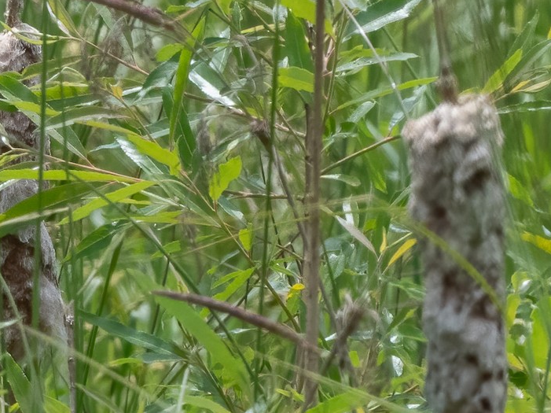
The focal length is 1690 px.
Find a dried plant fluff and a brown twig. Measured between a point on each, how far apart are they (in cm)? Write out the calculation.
Dried plant fluff: pixel (449, 284), depth ≈ 93.9 cm
Brown twig: pixel (242, 316), depth ≈ 100.3 cm
Offset in the image plane ≈ 11.1 cm
Depth offset = 100.3 - 93.9 = 6.4 cm
Straight-line distance = sqrt(offset in the image plane^2 + depth offset^2) = sqrt(11.1^2 + 6.4^2) = 12.8 cm
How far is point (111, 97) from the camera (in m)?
1.48
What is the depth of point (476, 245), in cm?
92.7
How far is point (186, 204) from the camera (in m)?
1.42
